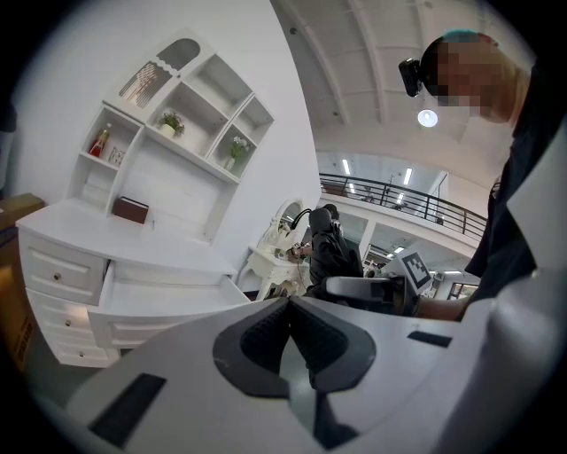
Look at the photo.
At what distance from the camera does the spot at (345, 128) appear? Answer in centimeters. Just the number.
453

At what distance from the camera does the spot at (373, 168) appear? Answer in centimeters. Just the number.
461

At what distance from the camera does the spot at (208, 253) appear? Answer in centimeters. Just the number.
78

At what distance from the camera does the spot at (268, 178) appear? Answer in centimeters. Just the number.
145

At what distance from the camera does the spot at (190, 224) appear? Answer in centimeters. Just the number.
96

At what distance from the camera does the spot at (234, 253) appear? Answer in centimeters. Just the number.
140

depth from camera for the spot at (301, 283)
Answer in centimeters. Just the number.
196

If you measured straight from the spot at (190, 224) to the spot at (234, 253) with a ruler, what would you get? Answer in centimeters. Just the number.
57

